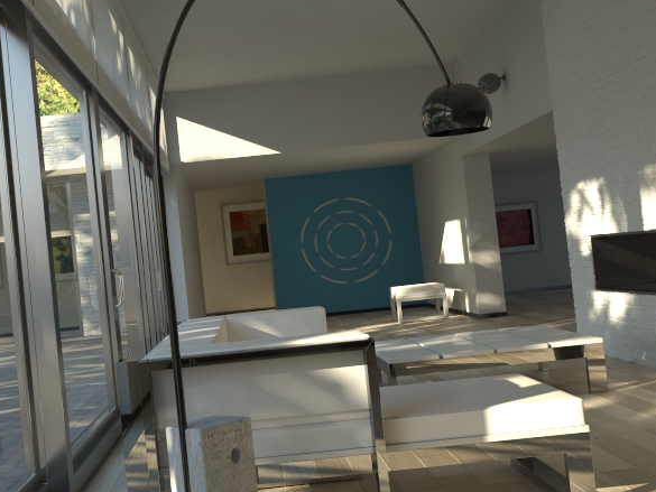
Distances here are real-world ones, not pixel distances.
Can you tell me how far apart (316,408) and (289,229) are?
471 inches

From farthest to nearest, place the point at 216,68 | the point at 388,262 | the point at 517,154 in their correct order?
1. the point at 388,262
2. the point at 517,154
3. the point at 216,68

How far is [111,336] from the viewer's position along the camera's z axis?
5870 millimetres

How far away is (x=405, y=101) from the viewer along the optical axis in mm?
11958

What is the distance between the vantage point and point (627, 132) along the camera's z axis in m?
6.58

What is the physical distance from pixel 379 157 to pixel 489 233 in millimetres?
2391

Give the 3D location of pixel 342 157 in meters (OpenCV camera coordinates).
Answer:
(0.19, -1.17, 13.20)

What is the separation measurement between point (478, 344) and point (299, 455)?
2.91 m

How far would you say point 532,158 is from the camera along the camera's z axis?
1369cm

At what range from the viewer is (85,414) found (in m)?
4.82

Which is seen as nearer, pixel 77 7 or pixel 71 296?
pixel 71 296

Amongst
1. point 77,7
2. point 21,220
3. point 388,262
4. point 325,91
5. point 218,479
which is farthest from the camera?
point 388,262

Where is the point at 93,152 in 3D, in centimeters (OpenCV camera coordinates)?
(-141, -56, 588)

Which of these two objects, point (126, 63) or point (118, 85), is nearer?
point (118, 85)

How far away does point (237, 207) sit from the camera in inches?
749

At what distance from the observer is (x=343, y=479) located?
4.11 metres

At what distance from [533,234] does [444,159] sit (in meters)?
4.20

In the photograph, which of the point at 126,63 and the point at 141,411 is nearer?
the point at 141,411

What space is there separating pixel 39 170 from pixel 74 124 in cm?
134

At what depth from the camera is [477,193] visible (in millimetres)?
12011

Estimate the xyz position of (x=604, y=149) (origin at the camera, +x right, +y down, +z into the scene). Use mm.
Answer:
(1891, -664, 7004)

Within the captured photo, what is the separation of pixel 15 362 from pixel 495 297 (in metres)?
8.76

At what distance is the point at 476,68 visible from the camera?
10.9 meters
